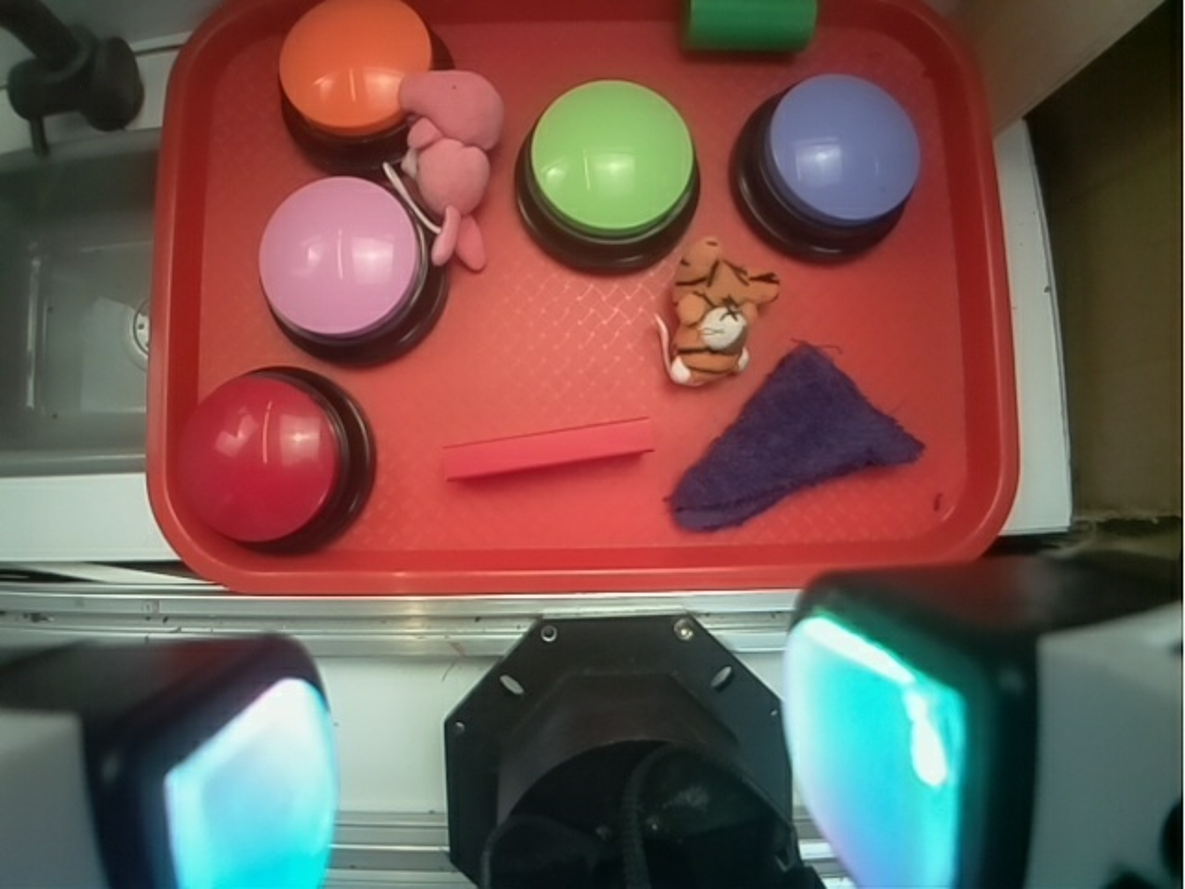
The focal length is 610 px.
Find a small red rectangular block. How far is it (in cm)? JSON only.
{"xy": [547, 449], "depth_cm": 26.2}
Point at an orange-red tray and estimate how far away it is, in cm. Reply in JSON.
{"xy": [961, 278], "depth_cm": 29.8}
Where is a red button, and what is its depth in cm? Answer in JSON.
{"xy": [271, 456], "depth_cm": 24.7}
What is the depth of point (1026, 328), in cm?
30.6
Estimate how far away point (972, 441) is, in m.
0.294
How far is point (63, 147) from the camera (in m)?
0.291
